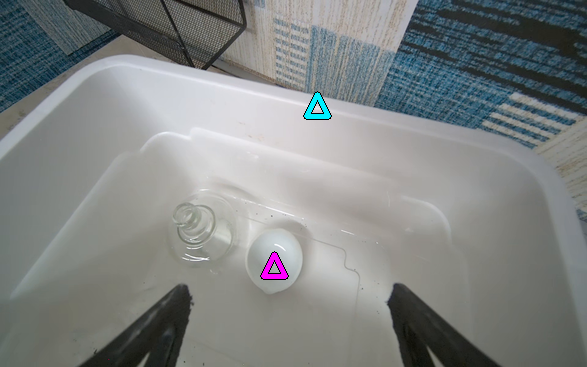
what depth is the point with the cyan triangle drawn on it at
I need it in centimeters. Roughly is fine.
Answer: I'd estimate 14 centimetres.
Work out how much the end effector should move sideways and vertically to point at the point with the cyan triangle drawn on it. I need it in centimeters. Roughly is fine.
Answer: I'd say 2 centimetres right and 7 centimetres up.
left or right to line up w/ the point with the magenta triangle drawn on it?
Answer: Should be left.
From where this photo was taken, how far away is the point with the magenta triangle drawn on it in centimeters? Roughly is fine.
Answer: Roughly 25 centimetres.
